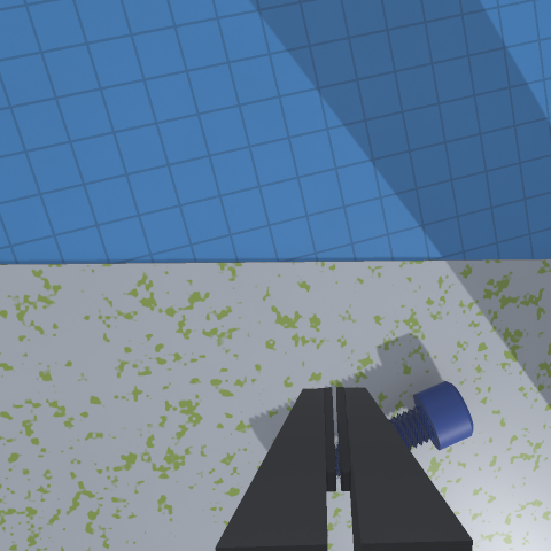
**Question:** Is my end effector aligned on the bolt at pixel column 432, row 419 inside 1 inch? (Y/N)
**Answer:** N

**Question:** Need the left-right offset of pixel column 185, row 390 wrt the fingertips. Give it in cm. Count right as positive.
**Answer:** -5.7

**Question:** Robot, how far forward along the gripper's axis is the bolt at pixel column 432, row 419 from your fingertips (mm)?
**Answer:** 76

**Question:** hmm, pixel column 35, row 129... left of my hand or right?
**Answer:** left

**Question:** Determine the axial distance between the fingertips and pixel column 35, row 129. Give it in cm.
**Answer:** 9.5

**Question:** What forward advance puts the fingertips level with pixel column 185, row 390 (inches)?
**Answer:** 3.3

